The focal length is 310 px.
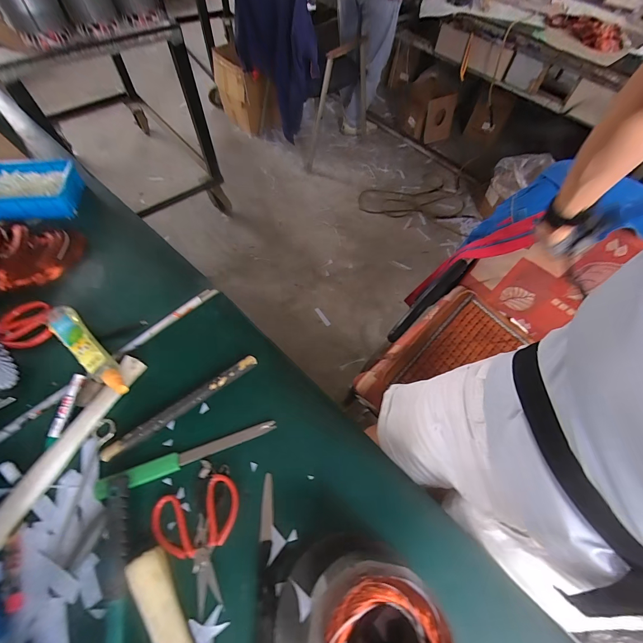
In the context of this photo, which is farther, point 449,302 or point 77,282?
point 449,302

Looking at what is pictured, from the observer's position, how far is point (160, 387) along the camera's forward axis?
537 mm

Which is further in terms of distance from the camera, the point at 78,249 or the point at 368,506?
the point at 78,249

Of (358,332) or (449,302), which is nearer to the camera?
(449,302)

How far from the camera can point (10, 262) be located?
2.152 feet

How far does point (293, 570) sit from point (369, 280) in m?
1.264

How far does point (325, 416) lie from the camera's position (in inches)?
21.09

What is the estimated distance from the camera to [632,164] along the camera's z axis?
379 millimetres

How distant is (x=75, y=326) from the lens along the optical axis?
1.787 ft

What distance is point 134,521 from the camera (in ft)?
1.457

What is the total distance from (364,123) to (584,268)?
7.155 feet

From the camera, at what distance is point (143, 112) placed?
1809mm

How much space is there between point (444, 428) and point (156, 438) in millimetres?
449

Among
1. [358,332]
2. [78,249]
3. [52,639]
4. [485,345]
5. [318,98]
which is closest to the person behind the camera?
[52,639]

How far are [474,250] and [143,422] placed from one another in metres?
0.830

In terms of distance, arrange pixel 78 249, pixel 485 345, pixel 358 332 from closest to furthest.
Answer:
pixel 78 249 → pixel 485 345 → pixel 358 332

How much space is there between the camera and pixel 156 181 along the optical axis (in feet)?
6.138

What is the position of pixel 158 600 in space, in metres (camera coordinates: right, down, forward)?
(-0.204, 0.350, 0.389)

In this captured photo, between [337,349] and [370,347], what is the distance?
0.505 ft

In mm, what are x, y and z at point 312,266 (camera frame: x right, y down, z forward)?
(-44, -277, 1561)

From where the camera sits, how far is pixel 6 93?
0.917 m

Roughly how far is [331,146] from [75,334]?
1958 millimetres

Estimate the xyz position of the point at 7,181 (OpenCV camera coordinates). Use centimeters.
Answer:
(-71.5, -31.8, 70.8)
